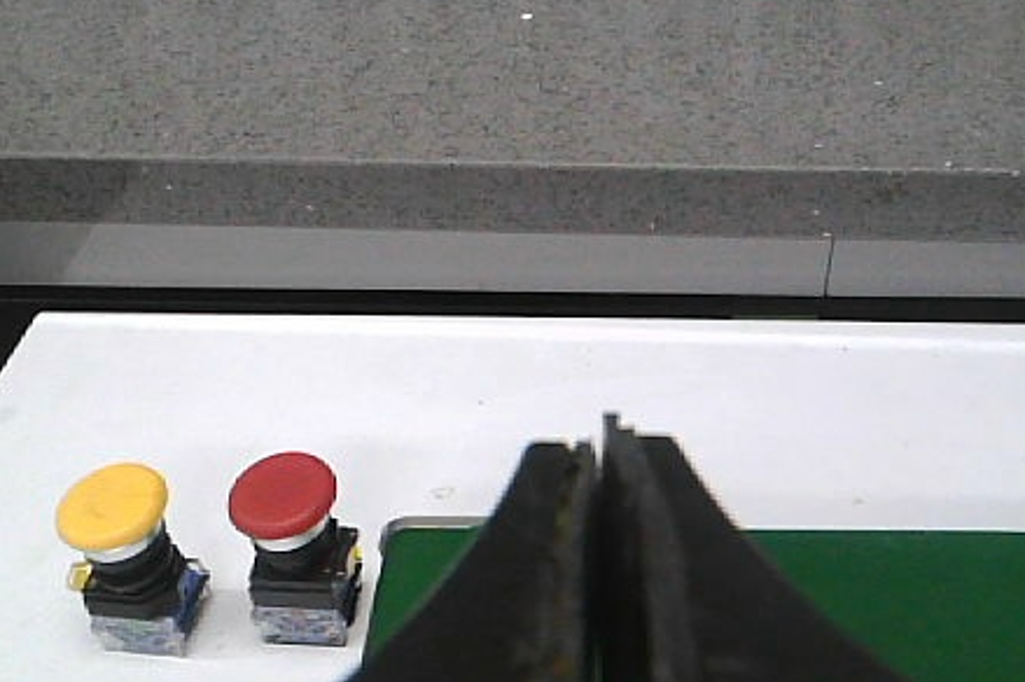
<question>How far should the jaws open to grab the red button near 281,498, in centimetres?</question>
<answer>Approximately 3.8 centimetres.</answer>
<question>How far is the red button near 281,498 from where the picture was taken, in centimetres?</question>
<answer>Approximately 41.6 centimetres.</answer>
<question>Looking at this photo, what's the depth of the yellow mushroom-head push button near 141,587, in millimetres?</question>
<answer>Approximately 428 millimetres.</answer>
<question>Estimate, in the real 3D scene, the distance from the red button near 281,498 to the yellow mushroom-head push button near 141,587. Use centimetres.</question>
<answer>Approximately 6.6 centimetres.</answer>
